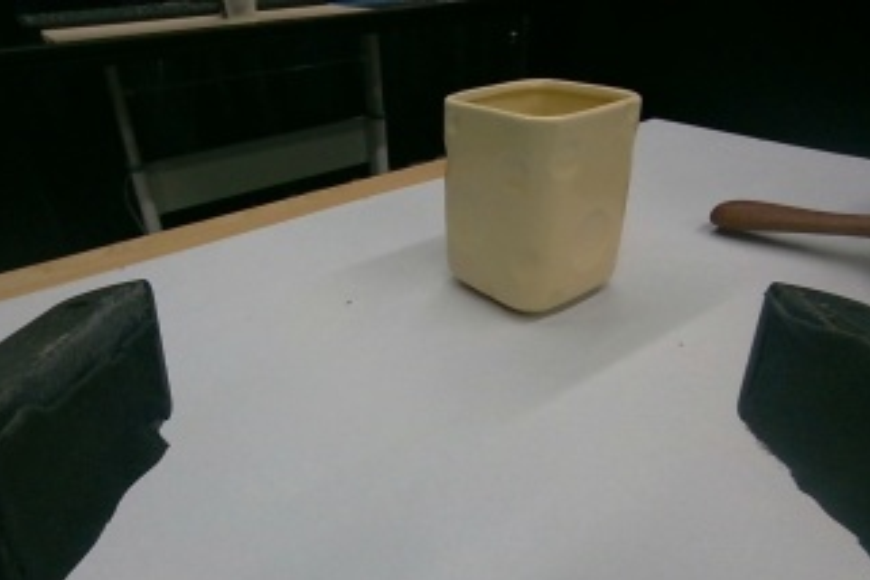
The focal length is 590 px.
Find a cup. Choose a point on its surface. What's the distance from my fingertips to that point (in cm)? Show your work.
Where the fingertips would meet: pixel (440, 299), depth ≈ 10.8 cm
Cup: pixel (540, 131), depth ≈ 27.1 cm
Ahead = object depth - fingertip depth = 27.1 - 10.8 = 16.3 cm
Right of the fingertips ≈ 5.4 cm
Down from the fingertips ≈ -8.5 cm
Distance = sqrt(ahead^2 + right^2 + down^2) = sqrt(16.3^2 + 5.4^2 + (-8.5)^2) = 19.2 cm
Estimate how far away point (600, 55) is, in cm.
113.4
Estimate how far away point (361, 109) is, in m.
1.894
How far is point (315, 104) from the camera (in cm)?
180.3
